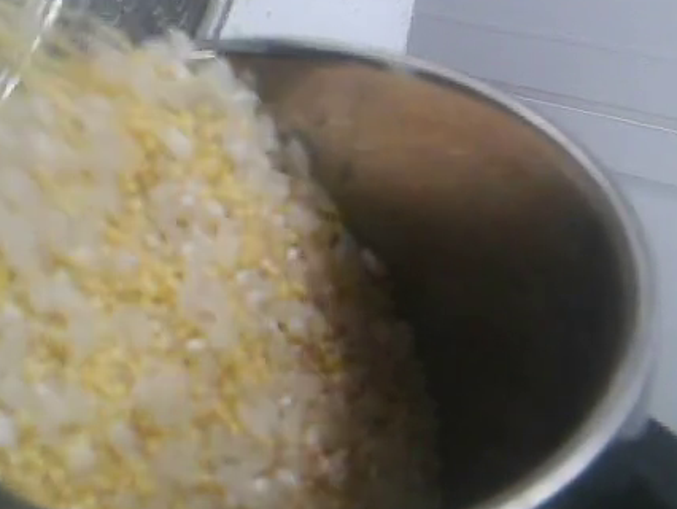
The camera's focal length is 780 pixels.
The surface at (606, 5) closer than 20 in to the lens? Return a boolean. false
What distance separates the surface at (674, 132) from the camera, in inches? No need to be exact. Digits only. 32
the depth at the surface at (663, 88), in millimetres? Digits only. 803
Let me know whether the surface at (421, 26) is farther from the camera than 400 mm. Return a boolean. true
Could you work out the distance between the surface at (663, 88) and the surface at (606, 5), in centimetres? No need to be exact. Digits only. 10
